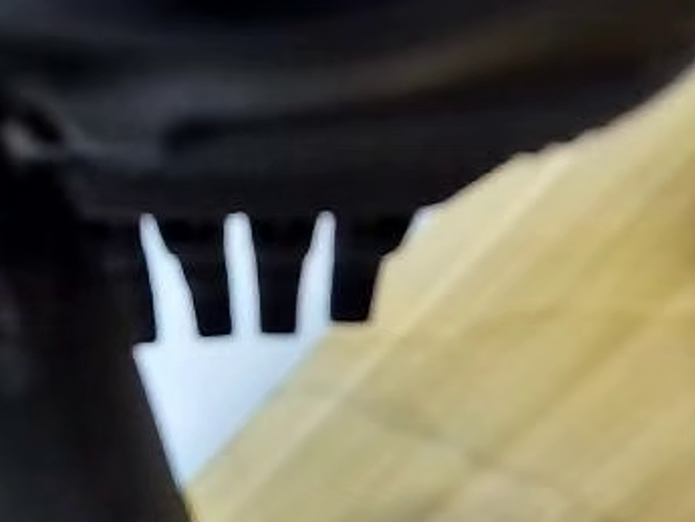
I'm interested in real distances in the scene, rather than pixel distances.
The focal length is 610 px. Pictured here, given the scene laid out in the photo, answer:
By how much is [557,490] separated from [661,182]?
0.336ft

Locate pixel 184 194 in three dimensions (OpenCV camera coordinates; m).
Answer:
(-0.017, -0.007, 0.064)

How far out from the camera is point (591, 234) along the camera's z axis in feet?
0.70

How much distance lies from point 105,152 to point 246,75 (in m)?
0.02

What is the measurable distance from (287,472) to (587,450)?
0.355ft

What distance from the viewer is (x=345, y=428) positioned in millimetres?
225

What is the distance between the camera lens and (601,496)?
0.17 meters

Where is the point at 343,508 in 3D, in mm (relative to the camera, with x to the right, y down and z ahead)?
(-1, 89, 210)

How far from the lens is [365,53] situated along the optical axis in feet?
0.17

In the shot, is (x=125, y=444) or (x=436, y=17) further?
(x=125, y=444)

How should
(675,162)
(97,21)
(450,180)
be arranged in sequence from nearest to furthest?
1. (97,21)
2. (450,180)
3. (675,162)

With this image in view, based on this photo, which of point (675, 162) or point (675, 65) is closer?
point (675, 65)

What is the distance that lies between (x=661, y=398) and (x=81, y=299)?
0.16 m

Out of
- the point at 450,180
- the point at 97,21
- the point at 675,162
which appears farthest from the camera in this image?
the point at 675,162

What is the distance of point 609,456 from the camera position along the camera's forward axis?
0.17 meters

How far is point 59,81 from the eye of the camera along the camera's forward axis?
0.167 feet

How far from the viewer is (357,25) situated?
5.1 cm

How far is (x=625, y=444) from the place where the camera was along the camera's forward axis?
174mm

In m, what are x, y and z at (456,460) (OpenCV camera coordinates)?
(0.036, 0.065, 0.198)

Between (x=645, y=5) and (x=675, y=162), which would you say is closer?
(x=645, y=5)

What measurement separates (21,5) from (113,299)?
0.04 metres

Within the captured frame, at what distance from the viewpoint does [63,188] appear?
2.57 inches

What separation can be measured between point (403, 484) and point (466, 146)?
165 millimetres
